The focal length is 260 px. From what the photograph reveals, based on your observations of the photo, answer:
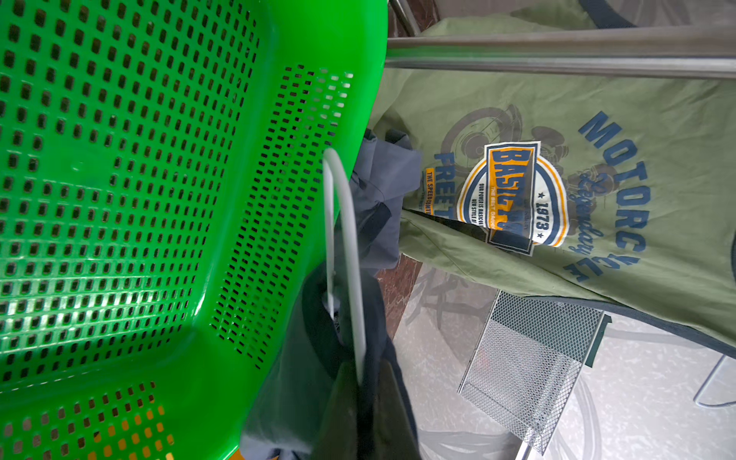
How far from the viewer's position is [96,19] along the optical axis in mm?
144

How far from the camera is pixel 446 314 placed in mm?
740

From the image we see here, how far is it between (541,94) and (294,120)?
27.3cm

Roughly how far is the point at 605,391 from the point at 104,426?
81.4cm

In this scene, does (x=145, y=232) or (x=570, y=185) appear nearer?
(x=145, y=232)

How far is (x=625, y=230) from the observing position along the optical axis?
292 mm

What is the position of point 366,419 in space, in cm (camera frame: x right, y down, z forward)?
(0.0, 5.0, 7.1)

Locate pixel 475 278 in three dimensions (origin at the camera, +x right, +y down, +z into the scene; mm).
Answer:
(163, 70, 388)

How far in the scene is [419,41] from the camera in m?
0.21

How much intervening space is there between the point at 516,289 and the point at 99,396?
17.96 inches

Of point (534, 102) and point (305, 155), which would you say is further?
point (534, 102)

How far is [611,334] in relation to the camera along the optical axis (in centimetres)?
56.1

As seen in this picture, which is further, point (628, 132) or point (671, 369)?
point (671, 369)

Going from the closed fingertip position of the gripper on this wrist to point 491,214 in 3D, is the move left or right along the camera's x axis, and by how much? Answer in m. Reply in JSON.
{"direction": "right", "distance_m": 0.166}

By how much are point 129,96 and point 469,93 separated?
1.054 ft

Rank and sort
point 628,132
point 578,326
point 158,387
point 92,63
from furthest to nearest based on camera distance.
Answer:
point 578,326 > point 628,132 > point 158,387 > point 92,63

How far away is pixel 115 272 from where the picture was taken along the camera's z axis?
0.19 metres

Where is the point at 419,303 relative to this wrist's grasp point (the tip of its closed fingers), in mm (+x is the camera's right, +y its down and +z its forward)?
(159, 161, 690)

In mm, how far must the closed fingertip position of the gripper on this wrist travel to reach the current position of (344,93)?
186

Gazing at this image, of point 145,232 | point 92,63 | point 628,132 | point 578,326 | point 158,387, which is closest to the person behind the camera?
point 92,63

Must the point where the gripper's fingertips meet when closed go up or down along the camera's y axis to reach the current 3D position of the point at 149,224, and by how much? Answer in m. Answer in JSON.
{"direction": "up", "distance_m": 0.054}

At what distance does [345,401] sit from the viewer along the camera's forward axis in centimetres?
7.3

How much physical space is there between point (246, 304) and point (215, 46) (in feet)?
0.64

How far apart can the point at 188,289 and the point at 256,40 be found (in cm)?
20.8

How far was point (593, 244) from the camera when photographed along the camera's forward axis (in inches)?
12.00

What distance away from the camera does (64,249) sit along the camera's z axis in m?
0.16

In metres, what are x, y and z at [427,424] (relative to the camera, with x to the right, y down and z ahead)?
(0.170, 0.510, 0.720)
